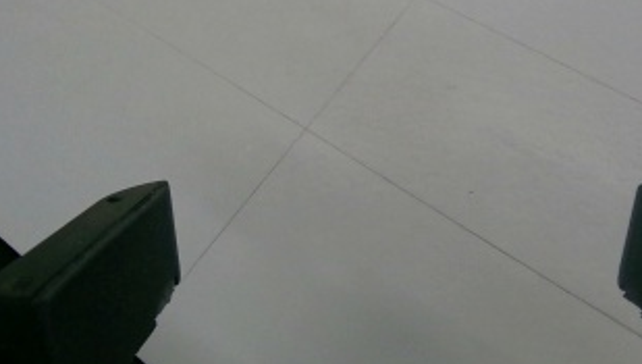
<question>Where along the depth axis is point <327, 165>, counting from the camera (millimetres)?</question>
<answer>about 191 millimetres</answer>
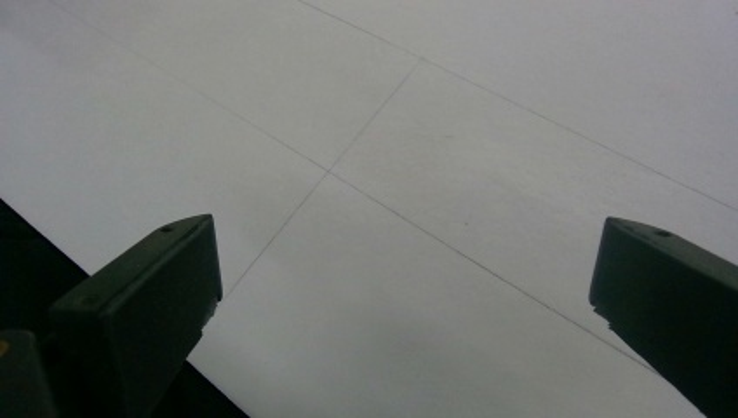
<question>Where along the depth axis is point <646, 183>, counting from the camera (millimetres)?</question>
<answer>about 189 millimetres</answer>
